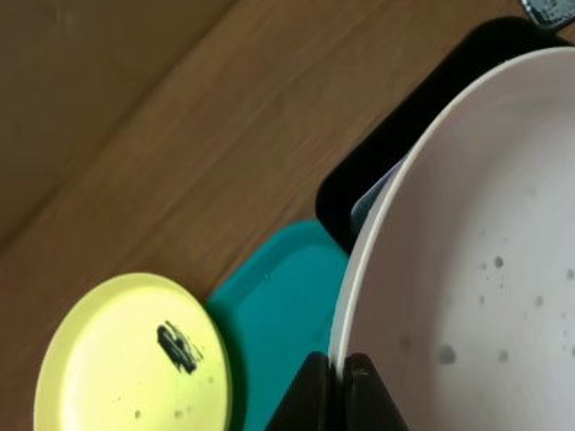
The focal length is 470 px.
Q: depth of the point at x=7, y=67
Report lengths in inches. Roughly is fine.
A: 19in.
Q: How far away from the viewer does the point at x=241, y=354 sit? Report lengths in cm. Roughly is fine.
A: The camera is 36cm from the point at x=241, y=354.
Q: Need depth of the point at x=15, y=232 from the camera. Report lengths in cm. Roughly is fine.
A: Close to 61cm.
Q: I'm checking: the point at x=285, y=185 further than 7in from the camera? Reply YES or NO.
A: YES
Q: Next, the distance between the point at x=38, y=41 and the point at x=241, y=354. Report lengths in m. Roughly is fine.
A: Straight line: 0.35m.
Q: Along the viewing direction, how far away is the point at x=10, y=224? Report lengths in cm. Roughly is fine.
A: Looks like 61cm.
